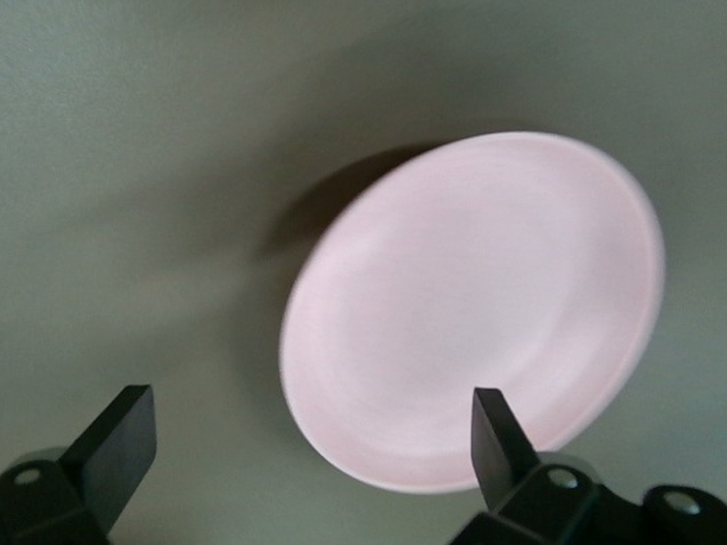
The separation between the fingertips and the pink plate near (498, 263) measures 14.9 centimeters.
